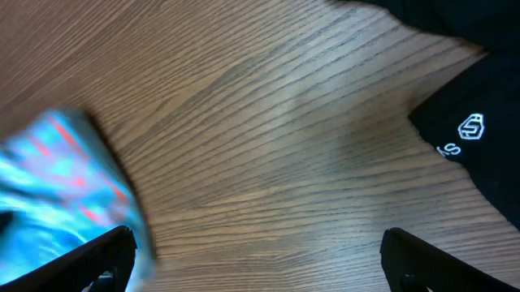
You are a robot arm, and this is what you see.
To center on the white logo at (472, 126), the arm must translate right.
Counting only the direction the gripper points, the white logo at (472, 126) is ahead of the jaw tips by 95 mm.
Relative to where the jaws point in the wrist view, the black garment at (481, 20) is 74 mm up.
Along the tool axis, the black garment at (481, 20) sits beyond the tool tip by 112 mm.
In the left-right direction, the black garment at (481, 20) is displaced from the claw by 141 mm to the right.
